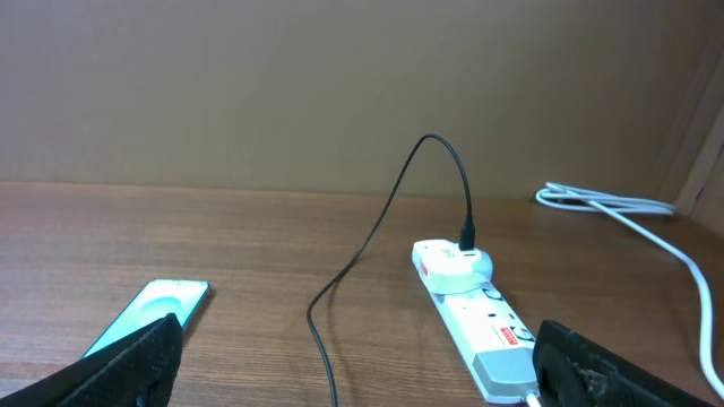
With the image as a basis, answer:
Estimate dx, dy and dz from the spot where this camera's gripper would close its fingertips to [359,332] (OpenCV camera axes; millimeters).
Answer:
(1, 89, 252)

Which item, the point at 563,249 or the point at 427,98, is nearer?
the point at 563,249

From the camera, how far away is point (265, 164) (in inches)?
24.87

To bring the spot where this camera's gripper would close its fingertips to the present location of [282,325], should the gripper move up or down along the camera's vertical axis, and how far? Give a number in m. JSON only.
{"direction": "down", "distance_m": 0.083}

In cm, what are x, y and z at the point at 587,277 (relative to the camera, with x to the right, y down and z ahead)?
(27.8, 9.1, 44.1)

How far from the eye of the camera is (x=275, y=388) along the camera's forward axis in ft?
0.95

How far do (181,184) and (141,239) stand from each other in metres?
0.19

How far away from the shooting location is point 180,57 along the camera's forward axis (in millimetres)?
559

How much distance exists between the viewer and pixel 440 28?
0.54 meters

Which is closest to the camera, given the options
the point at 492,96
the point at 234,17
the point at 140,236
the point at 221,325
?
the point at 221,325

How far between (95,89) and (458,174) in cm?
61.0

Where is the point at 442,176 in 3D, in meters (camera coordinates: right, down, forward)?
(0.146, -0.044, 0.637)

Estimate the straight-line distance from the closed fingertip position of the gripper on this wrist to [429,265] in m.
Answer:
0.28

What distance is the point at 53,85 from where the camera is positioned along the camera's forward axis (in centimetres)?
57.9

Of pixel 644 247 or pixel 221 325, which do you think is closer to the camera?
pixel 221 325

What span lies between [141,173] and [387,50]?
46.9 centimetres

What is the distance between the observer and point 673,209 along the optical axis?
614 mm

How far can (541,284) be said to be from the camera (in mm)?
426

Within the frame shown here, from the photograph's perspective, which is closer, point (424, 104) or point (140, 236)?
point (140, 236)

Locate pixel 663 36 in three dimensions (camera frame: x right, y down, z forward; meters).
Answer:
(0.451, -0.245, 0.537)

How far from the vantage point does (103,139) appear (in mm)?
616

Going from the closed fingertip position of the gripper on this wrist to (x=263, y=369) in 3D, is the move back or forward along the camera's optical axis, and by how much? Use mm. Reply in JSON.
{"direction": "forward", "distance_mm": 211}

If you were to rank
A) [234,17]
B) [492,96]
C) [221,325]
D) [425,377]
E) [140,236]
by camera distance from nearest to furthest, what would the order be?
[425,377], [221,325], [140,236], [234,17], [492,96]

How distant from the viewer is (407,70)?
56.4 centimetres

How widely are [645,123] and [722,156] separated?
12.2cm

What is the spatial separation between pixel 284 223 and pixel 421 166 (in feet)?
0.82

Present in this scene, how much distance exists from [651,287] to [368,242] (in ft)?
1.12
